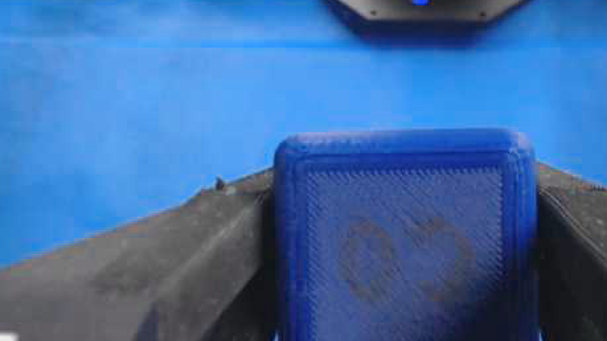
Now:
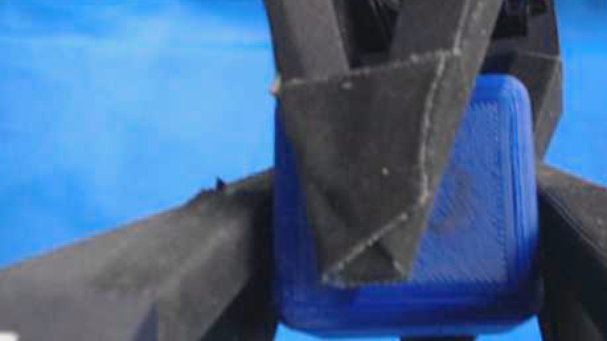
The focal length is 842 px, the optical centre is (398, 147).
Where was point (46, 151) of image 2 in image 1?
[55, 150]
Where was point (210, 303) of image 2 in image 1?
on the gripper
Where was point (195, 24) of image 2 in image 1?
[202, 22]
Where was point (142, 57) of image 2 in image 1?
[149, 56]
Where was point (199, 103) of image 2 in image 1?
[206, 102]
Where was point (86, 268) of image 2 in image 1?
on the gripper
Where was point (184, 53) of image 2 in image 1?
[191, 51]
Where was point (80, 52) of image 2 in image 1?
[87, 51]
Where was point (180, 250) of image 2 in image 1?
on the gripper
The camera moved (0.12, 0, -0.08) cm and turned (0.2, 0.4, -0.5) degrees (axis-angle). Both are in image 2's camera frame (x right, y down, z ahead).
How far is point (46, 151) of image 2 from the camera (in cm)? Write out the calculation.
Match in image 1: (55, 150)
Lens distortion: small
With the camera's turn undone = (55, 150) rotated by (-0.2, -0.4, 0.5) degrees = (48, 150)
Parallax in x = 48 - 46 = 2 px, too small to triangulate
Depth by eye ≈ 54.7 cm
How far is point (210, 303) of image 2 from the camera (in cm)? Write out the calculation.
Match in image 1: it moves with the camera, so can't triangulate
Depth by eye ≈ 10.7 cm
